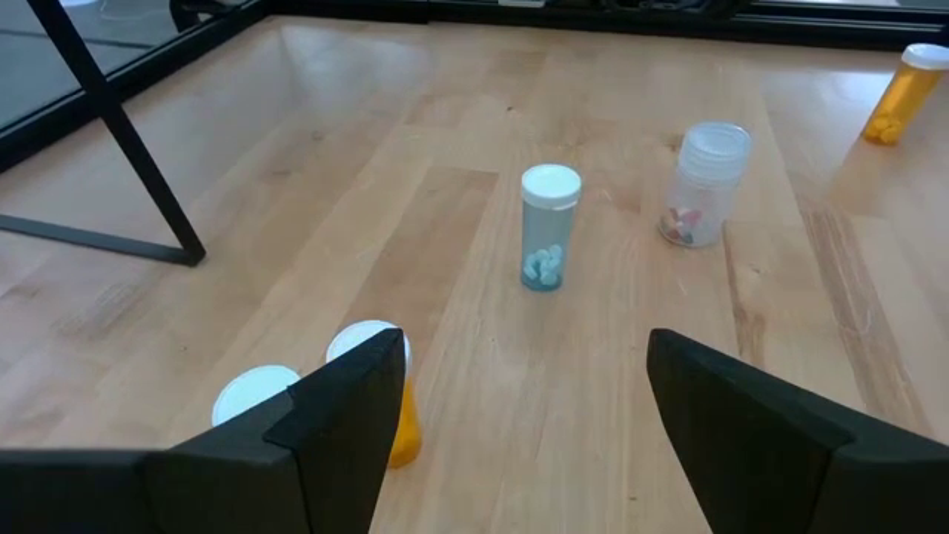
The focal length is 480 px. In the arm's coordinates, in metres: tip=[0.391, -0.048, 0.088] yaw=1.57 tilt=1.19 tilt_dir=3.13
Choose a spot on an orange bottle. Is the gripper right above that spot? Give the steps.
Orange bottle: at (404, 457)
Going straight down, the gripper lands at: (503, 516)
Gap right in the image ≈ -0.037 m
Gap up in the image ≈ 0.020 m
Image right, in the arm's axes = (cos(yaw), sin(yaw)) = (cos(1.57), sin(1.57)) = (0.001, 1.000)
Image up, in the arm's axes = (-sin(yaw), cos(yaw)) = (-1.000, 0.001)
Move = gap right · image right + gap up · image up = -0.037 · (0.001, 1.000) + 0.020 · (-1.000, 0.001) = (-0.020, -0.037) m
Target = tip + move = (0.391, -0.048) + (-0.020, -0.037) = (0.371, -0.085) m
Length of the move = √((-0.020)² + (-0.037)²) = 0.042 m
Lined up (within 0.02 m)? 0.042 ≥ 0.02, so no
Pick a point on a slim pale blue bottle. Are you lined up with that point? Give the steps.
Slim pale blue bottle: at (552, 184)
Going straight down, the gripper lands at: (503, 516)
Gap right in the image ≈ 0.023 m
Gap up in the image ≈ 0.113 m
Image right, in the arm's axes = (cos(yaw), sin(yaw)) = (cos(1.57), sin(1.57)) = (0.001, 1.000)
Image up, in the arm's axes = (-sin(yaw), cos(yaw)) = (-1.000, 0.001)
Move = gap right · image right + gap up · image up = 0.023 · (0.001, 1.000) + 0.113 · (-1.000, 0.001) = (-0.113, 0.023) m
Target = tip + move = (0.391, -0.048) + (-0.113, 0.023) = (0.278, -0.025) m
Length of the move = √((-0.113)² + 0.023²) = 0.115 m
Lined up (within 0.02 m)? 0.115 ≥ 0.02, so no
